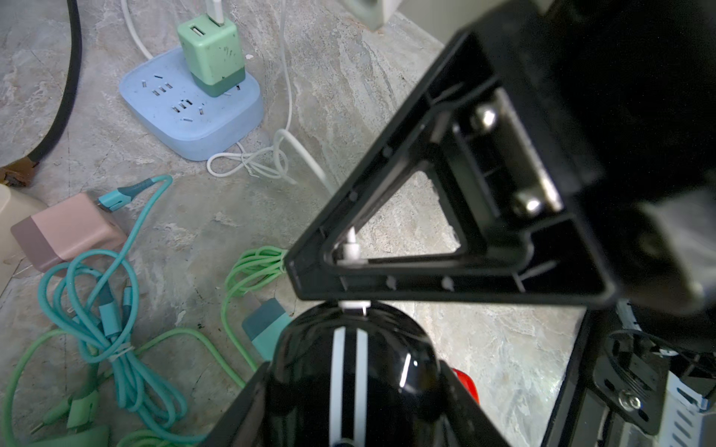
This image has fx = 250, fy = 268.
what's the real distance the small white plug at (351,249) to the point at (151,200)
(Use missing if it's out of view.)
21.1 cm.
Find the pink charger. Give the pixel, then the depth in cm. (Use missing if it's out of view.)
(70,228), 17.7 cm
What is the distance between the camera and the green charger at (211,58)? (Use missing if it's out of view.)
20.3 cm.
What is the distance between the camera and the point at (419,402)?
6.9 cm.
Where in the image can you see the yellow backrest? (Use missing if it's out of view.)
missing
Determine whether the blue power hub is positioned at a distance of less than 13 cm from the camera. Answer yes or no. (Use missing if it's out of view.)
No.
